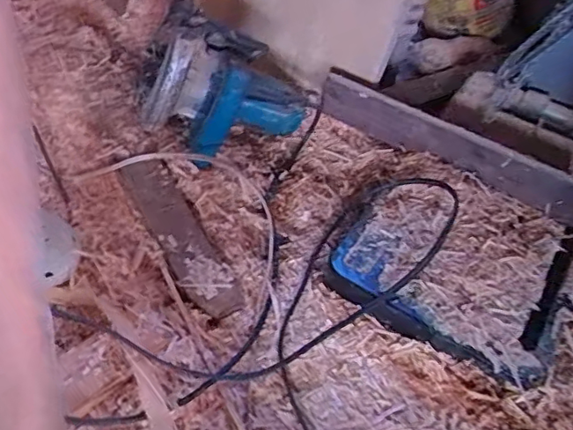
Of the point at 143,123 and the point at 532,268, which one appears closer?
the point at 532,268

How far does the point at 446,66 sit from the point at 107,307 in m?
0.707

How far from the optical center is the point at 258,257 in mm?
671

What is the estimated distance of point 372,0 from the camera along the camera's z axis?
75.0 centimetres

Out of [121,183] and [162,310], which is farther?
[121,183]

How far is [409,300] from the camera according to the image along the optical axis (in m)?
0.599

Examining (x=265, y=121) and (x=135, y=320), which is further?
(x=265, y=121)

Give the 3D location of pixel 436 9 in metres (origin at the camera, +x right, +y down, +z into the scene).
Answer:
(0.266, -0.367, 1.017)

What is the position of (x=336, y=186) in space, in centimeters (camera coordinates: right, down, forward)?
(6.8, -3.9, 77.3)

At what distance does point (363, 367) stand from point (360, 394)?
0.028m

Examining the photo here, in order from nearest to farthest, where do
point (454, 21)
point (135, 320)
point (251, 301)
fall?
1. point (135, 320)
2. point (251, 301)
3. point (454, 21)

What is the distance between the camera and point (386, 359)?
0.600 metres

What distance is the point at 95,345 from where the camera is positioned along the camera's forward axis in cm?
54.5

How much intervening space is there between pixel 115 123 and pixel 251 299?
32.8 cm

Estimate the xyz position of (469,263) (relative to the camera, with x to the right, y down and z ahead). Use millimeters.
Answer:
(204, 55, 639)

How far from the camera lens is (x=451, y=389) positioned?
1.900ft

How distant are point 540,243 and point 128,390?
1.593ft

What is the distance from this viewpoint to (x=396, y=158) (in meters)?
0.765

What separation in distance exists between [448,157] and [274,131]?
244 mm

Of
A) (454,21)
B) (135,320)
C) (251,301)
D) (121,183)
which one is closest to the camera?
(135,320)

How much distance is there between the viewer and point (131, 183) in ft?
2.390

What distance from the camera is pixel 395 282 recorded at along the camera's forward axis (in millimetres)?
615

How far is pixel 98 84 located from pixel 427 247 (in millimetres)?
528
